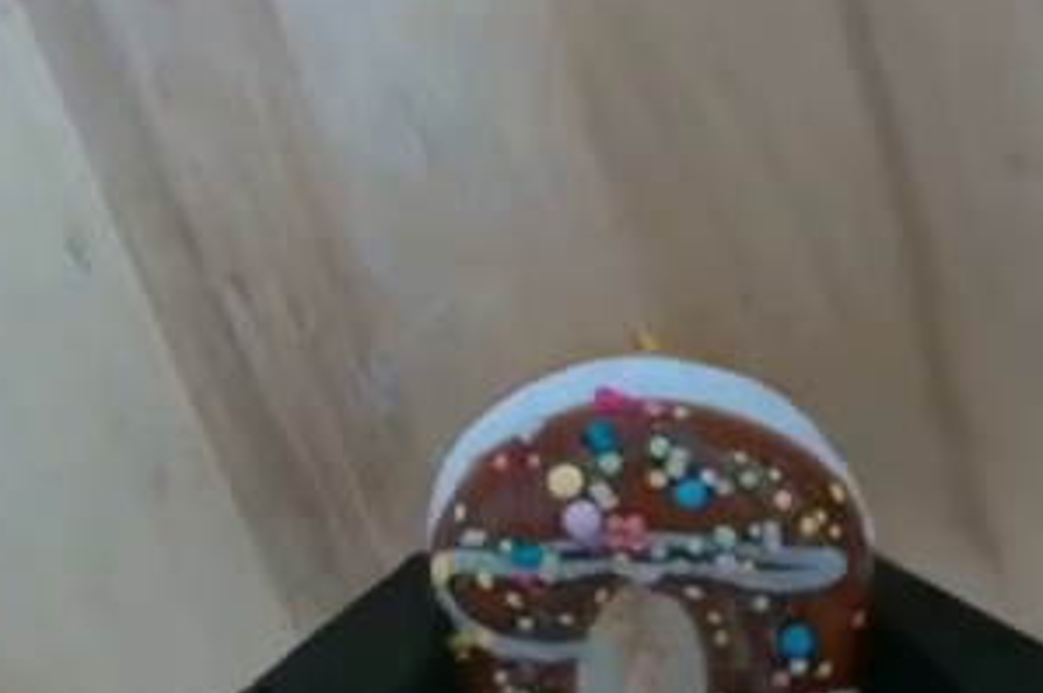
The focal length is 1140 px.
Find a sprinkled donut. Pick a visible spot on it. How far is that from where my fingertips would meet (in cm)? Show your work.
Where the fingertips would meet: at (624, 573), depth: about 11.0 cm
Sprinkled donut: at (645, 544), depth: about 8.5 cm
Ahead = object depth - fingertip depth = 8.5 - 11.0 = -2.5 cm
Right of the fingertips: about -0.1 cm
Down from the fingertips: about -0.6 cm
Straight-line distance = sqrt(ahead^2 + right^2 + down^2) = sqrt((-2.5)^2 + (-0.1)^2 + (-0.6)^2) = 2.6 cm
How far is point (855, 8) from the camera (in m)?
0.10
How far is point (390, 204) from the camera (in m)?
0.11
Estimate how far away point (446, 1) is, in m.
0.10
